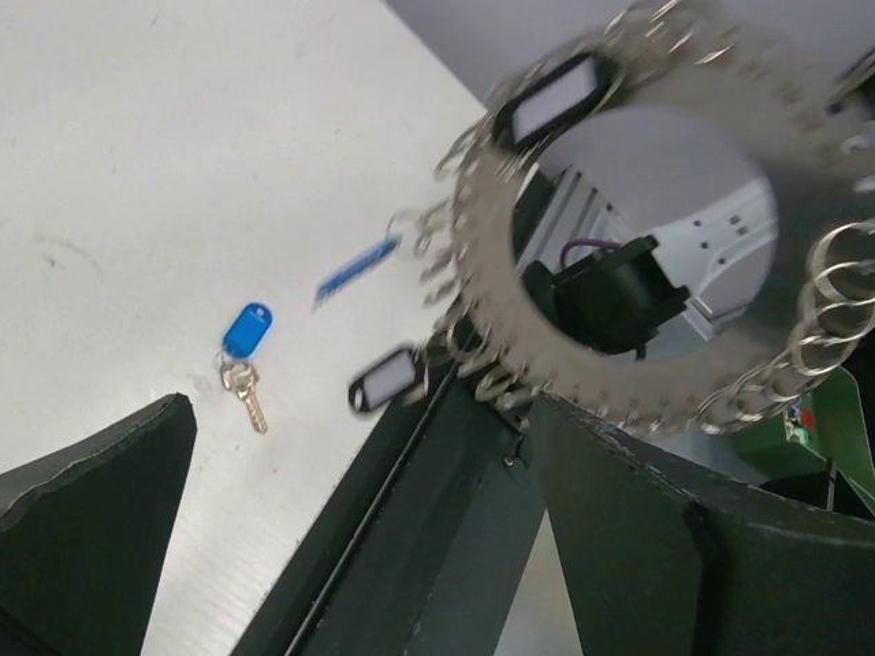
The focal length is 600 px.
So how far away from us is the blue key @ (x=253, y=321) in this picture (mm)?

410mm

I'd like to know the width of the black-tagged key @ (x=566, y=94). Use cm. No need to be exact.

2cm

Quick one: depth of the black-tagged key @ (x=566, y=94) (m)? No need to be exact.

0.20m

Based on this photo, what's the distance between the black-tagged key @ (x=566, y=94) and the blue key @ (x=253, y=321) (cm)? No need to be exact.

27cm

